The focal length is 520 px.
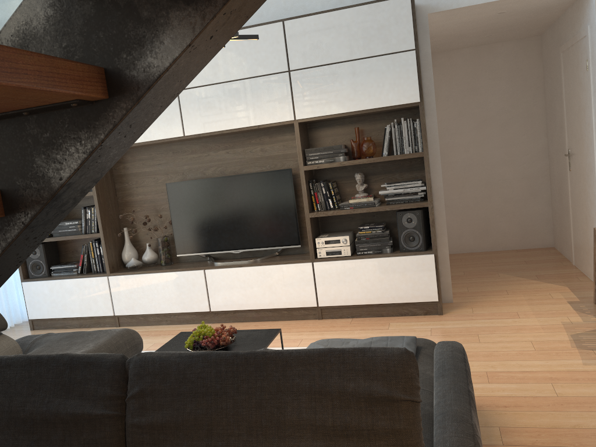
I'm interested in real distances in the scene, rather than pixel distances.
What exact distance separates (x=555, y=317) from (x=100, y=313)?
13.0 ft

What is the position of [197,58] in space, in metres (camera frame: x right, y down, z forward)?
(-0.17, -0.27, 0.85)

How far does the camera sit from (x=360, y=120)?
14.4 feet

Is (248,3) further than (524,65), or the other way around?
(524,65)

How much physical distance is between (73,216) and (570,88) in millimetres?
4943

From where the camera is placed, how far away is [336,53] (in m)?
4.03

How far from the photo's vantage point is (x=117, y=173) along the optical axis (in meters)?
5.05

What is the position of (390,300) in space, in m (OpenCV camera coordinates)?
(0.76, 0.63, 4.22)

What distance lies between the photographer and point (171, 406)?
3.63 ft

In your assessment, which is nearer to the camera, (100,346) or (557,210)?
(100,346)

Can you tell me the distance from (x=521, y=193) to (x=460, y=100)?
1.30 m

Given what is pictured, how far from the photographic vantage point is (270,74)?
421cm

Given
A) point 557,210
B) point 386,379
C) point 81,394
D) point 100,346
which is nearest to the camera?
point 386,379

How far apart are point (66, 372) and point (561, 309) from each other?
376 centimetres

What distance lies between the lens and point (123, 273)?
4843mm

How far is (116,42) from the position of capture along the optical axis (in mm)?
832

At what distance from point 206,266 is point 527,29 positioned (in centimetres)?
401

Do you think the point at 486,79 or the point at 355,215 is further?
the point at 486,79

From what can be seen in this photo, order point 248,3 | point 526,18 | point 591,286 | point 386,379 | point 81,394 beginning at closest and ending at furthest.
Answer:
point 248,3 → point 386,379 → point 81,394 → point 591,286 → point 526,18

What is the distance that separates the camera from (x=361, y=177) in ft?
14.2

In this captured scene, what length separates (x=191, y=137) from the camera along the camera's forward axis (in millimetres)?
4462

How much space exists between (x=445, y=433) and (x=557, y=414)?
1.56m

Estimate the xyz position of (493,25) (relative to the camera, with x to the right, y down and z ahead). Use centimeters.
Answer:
(186, -188, 491)
